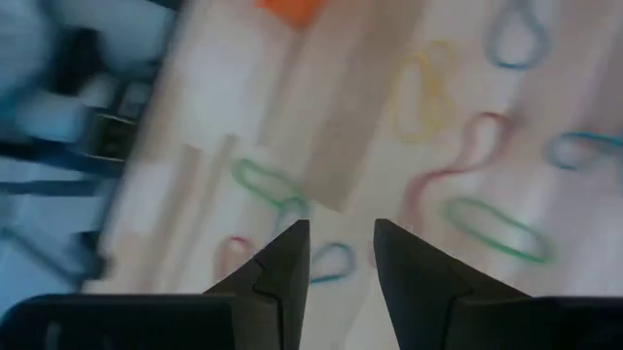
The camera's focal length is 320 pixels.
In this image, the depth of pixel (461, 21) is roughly 0.251 m.
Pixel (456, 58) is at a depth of 0.251 m.
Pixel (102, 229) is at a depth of 0.349 m.
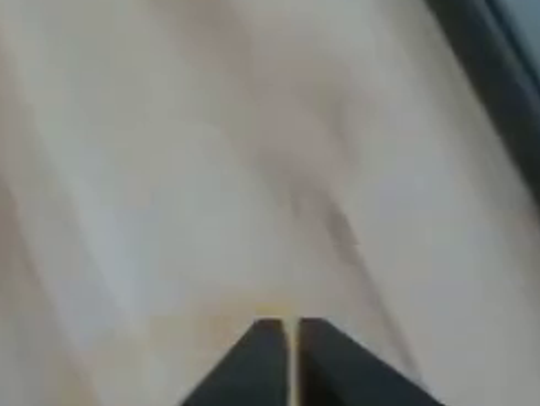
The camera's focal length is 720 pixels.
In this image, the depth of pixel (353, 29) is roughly 0.283 m.
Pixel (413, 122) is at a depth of 0.280 m.
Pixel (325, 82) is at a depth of 0.265 m.
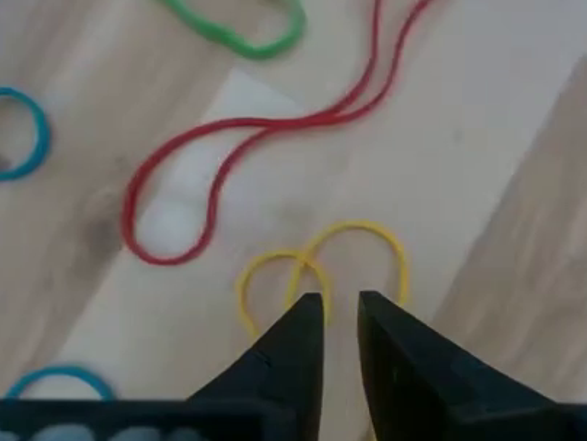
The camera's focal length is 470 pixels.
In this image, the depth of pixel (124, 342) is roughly 0.136 m.
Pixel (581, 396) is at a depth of 0.128 m.
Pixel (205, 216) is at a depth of 0.138 m.
